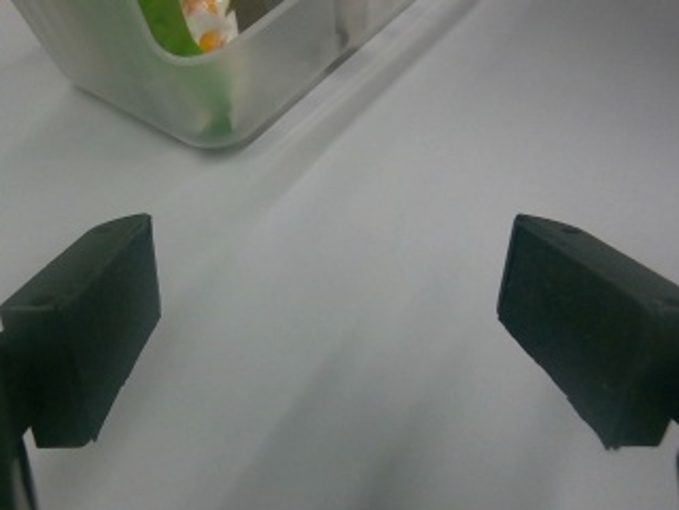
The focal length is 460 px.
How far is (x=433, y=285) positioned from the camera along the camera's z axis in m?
0.162

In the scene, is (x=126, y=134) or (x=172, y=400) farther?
(x=126, y=134)

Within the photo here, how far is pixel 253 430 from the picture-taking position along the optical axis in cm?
13.3

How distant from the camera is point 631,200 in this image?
0.596 feet

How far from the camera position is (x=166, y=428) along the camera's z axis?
13.4cm

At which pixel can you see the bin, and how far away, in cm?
(200, 86), 16.8 cm

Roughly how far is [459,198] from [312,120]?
7.8 cm

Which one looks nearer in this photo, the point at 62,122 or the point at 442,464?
the point at 442,464

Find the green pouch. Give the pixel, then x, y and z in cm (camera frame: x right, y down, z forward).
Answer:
(168, 26), at (-6.5, -8.7, 16.9)

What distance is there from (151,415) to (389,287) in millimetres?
87

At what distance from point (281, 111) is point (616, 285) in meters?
0.175

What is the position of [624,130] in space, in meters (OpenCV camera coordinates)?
(0.120, -0.052, 0.204)

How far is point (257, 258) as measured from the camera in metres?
0.170

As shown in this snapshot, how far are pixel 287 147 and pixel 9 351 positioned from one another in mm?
153

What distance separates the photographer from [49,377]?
71mm

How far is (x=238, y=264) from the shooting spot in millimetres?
169

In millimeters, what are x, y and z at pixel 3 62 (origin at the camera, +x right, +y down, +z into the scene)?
(-206, -118, 263)

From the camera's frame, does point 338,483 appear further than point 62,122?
No

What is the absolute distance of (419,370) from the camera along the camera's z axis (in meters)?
0.144
